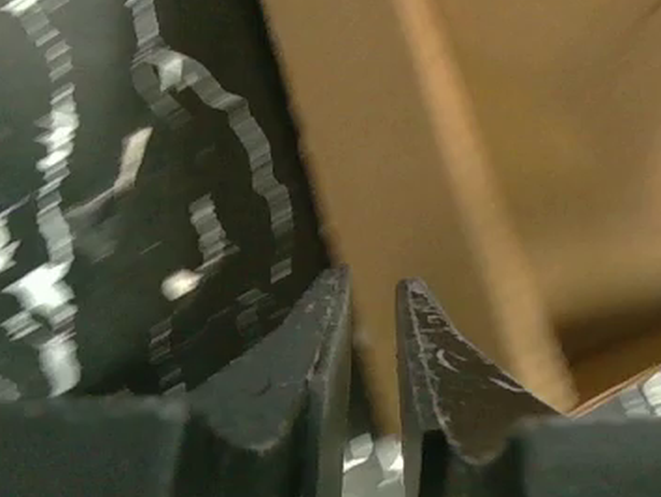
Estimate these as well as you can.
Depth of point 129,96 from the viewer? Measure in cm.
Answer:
The depth is 18 cm.
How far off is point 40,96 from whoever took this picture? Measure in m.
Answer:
I'd estimate 0.17 m.
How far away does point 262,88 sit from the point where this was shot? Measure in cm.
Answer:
Around 21 cm.
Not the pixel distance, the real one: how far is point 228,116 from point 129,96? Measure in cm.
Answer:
They're about 3 cm apart.
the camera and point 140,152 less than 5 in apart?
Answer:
no
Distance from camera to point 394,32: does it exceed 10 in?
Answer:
no
